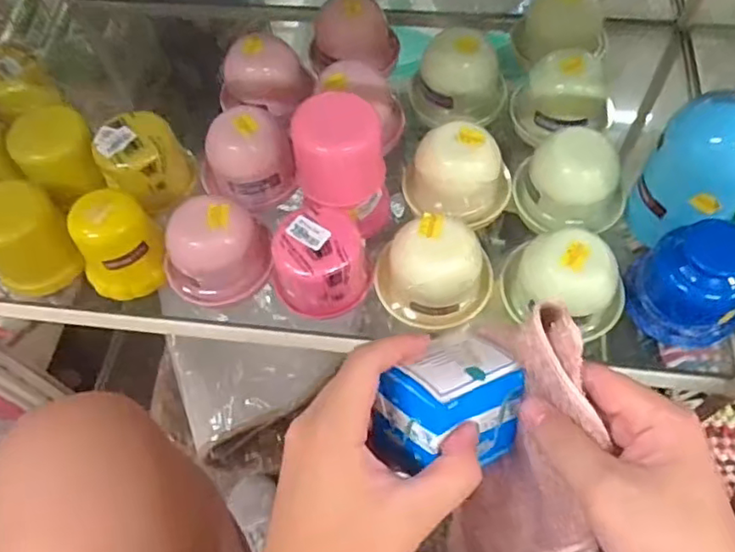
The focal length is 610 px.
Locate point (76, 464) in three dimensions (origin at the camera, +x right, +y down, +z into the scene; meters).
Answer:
(-0.166, 0.108, 0.351)

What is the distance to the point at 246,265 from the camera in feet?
1.660

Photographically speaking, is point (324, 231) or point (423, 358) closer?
point (423, 358)

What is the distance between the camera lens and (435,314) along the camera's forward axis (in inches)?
18.84

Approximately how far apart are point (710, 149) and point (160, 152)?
43.3 centimetres

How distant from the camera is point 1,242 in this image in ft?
1.665

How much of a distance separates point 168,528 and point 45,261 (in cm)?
28.6

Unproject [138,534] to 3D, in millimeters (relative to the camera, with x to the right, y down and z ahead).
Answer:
(-130, 147, 350)

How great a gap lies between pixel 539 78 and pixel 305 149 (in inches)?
9.05

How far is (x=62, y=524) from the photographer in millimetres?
336

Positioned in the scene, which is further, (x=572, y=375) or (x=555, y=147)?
(x=555, y=147)

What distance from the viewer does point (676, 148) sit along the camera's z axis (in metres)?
0.458

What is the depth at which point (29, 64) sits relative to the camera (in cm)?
58.6

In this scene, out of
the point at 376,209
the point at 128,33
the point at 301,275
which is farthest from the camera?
the point at 128,33

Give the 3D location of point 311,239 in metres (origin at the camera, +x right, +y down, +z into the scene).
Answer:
(-0.043, -0.027, 0.465)

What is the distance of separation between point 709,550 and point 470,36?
0.440 meters

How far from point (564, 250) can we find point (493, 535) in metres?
0.202

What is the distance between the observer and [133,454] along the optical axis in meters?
0.376

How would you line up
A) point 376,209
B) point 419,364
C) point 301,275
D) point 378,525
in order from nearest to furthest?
point 378,525 < point 419,364 < point 301,275 < point 376,209

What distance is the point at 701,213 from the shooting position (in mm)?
458

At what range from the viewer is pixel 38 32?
0.942 m

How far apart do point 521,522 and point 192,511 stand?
20.5 centimetres

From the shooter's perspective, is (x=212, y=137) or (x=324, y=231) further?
(x=212, y=137)
